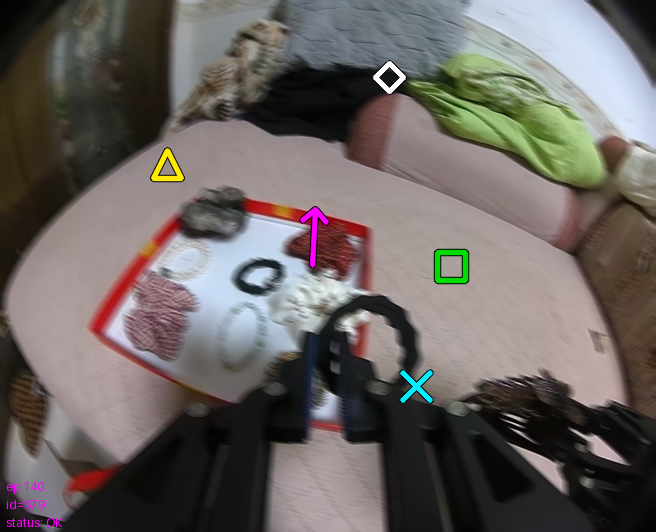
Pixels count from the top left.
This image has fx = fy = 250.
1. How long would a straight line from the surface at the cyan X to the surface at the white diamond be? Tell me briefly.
Just about 0.767 meters.
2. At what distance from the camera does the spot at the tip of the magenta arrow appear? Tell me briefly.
Looks like 0.411 meters.
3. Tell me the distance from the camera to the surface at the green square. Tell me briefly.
Approximately 0.379 meters.
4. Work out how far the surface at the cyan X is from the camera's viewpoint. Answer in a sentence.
It's 0.229 meters away.
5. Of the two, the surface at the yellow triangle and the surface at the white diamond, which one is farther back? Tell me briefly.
Farther: the surface at the white diamond
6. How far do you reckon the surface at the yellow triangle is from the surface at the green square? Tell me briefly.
Close to 0.623 meters.
